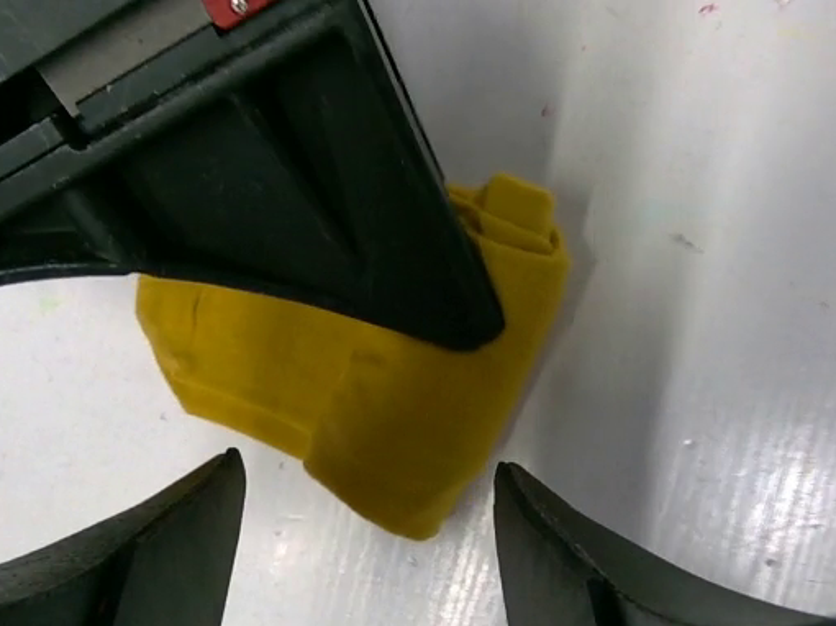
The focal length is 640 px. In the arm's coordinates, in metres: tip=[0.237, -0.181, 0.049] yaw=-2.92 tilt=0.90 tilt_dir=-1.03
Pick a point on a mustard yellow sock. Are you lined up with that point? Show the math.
Mustard yellow sock: at (394, 418)
Going straight down, the gripper lands at: (384, 468)
Gap right in the image ~ 0.002 m
Gap up in the image ~ 0.012 m
Image right, in the arm's axes = (cos(yaw), sin(yaw)) = (cos(-2.92), sin(-2.92)) = (-0.976, -0.220)
Image up, in the arm's axes = (-sin(yaw), cos(yaw)) = (0.220, -0.976)
Move = gap right * image right + gap up * image up = 0.002 * (-0.976, -0.220) + 0.012 * (0.220, -0.976) = (0.001, -0.012) m
New position = tip + move = (0.237, -0.181) + (0.001, -0.012) = (0.238, -0.193) m
Distance to move = sqrt(0.001**2 + (-0.012)**2) = 0.012 m
Lined up (within 0.02 m)? 0.012 < 0.02, so yes
